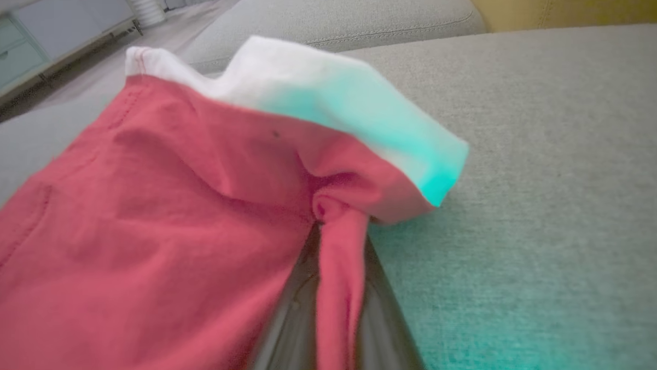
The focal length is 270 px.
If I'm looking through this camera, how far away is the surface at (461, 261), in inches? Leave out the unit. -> 3.4
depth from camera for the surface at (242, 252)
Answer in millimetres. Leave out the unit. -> 79
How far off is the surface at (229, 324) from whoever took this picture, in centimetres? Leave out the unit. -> 6.7
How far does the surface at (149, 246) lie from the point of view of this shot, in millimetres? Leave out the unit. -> 76
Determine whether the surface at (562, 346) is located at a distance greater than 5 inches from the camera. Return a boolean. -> false
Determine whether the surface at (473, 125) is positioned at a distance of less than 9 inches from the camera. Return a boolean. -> true
